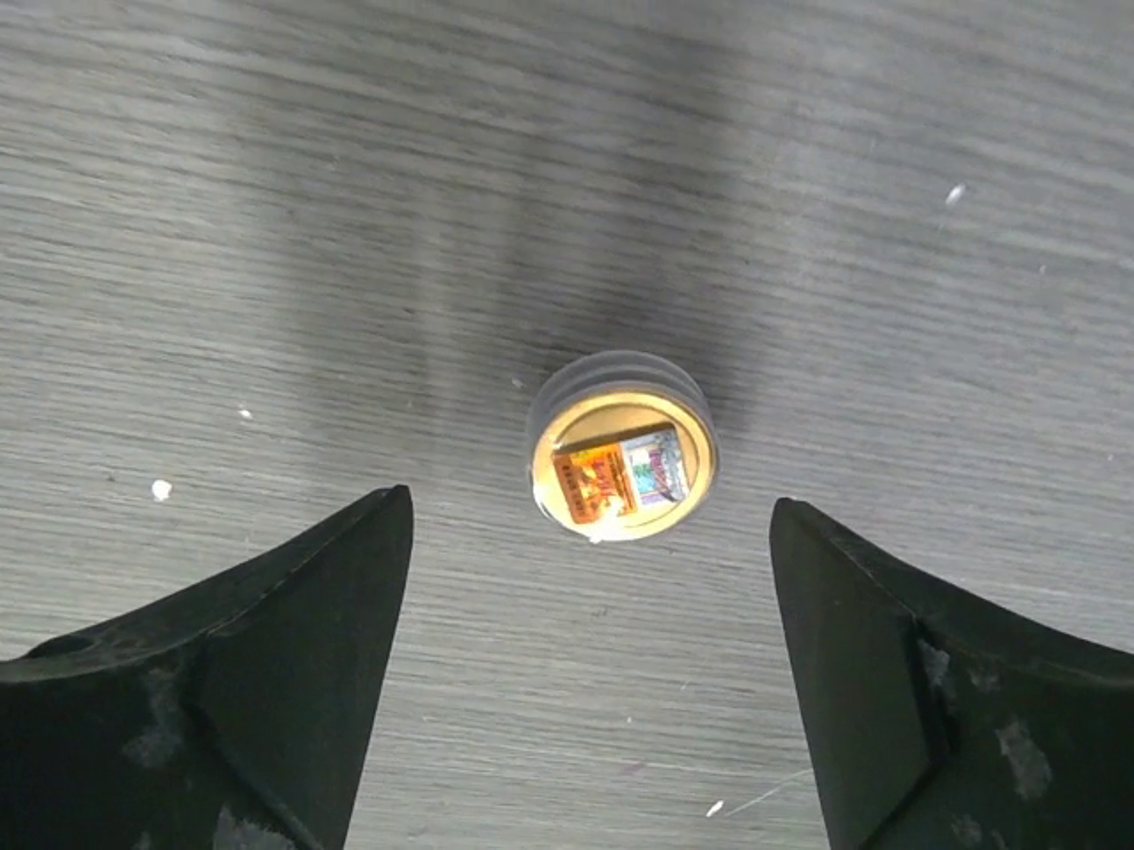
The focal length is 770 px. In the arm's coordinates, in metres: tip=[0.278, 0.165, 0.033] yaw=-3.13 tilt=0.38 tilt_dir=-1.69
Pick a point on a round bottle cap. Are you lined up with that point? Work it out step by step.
Round bottle cap: pixel (624, 461)
Spot straight below the gripper: (582, 495)
Gap right in the image ≈ 0.008 m
Gap up in the image ≈ 0.008 m
Image right, in the arm's axes = (cos(yaw), sin(yaw)) = (cos(-3.13), sin(-3.13)) = (-1.000, -0.012)
Image up, in the arm's axes = (-sin(yaw), cos(yaw)) = (0.012, -1.000)
Move = gap right × image right + gap up × image up = 0.008 × (-1.000, -0.012) + 0.008 × (0.012, -1.000) = (-0.008, -0.008) m
Goal = tip + move = (0.278, 0.165) + (-0.008, -0.008) = (0.270, 0.157) m
Length of the move = √((-0.008)² + (-0.008)²) = 0.011 m
Lined up (within 0.02 m)? 0.011 < 0.02, so yes
